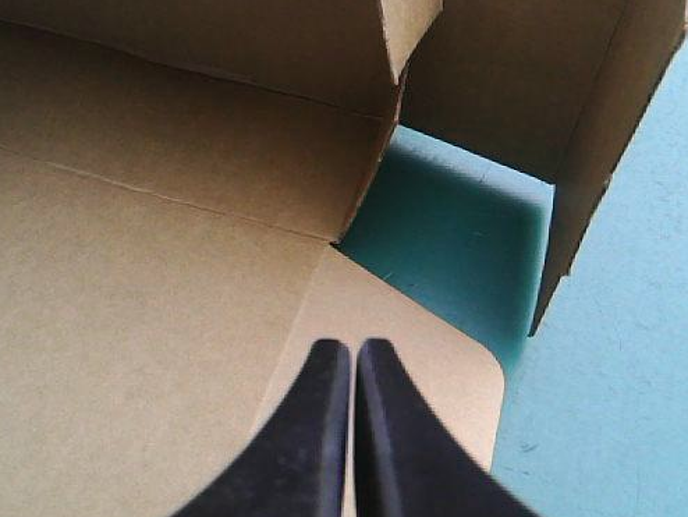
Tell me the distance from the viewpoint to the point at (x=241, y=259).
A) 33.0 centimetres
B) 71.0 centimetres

A) 33.0 centimetres

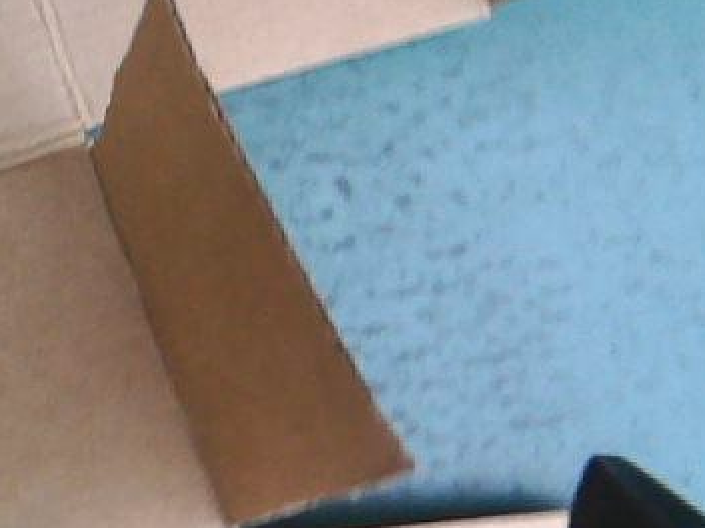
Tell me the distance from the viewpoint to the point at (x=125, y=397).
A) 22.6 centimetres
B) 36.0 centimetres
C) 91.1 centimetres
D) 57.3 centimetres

A) 22.6 centimetres

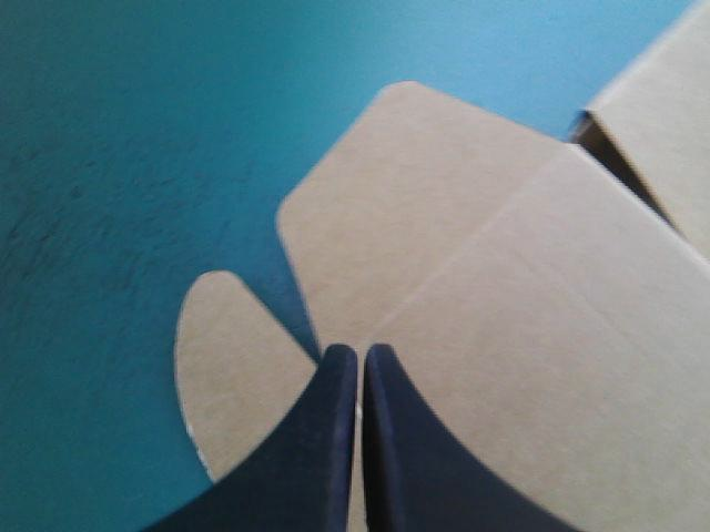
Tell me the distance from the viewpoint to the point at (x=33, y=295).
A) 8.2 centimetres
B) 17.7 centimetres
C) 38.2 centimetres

C) 38.2 centimetres

